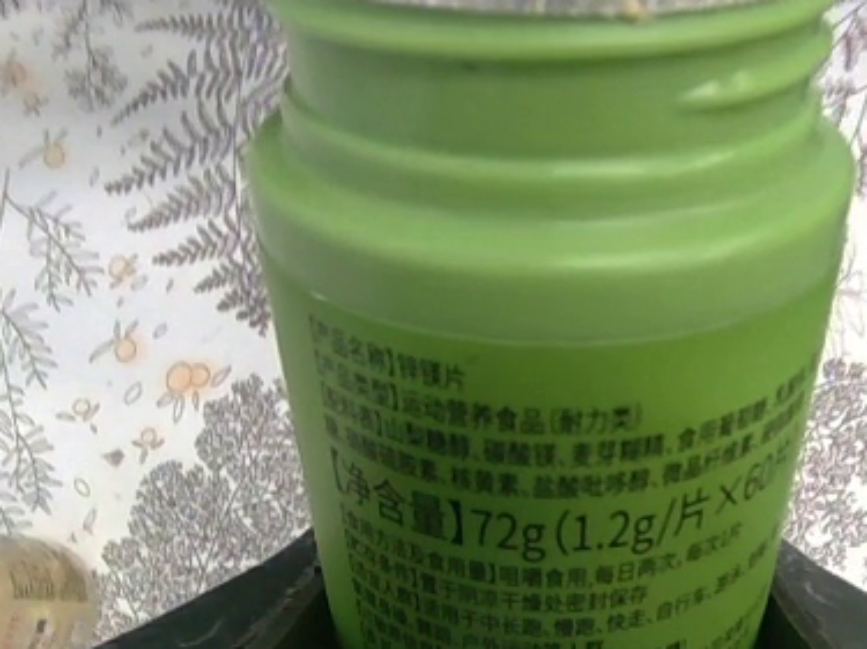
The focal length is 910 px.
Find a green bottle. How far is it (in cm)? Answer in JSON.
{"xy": [551, 169], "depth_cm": 5.7}
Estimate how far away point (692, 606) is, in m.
0.080
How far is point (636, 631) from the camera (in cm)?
7.8
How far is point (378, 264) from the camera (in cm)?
6.0
